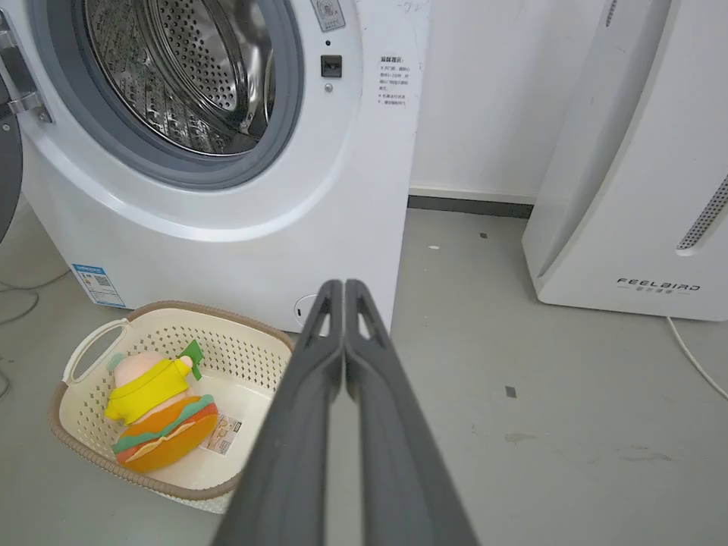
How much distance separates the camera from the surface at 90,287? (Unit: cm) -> 69.4cm
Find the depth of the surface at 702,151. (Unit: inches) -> 20.9in
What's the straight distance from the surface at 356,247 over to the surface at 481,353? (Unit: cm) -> 35.0cm
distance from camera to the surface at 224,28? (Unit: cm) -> 70.2cm
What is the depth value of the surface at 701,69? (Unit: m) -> 0.466m
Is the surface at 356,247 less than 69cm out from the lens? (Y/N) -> Y
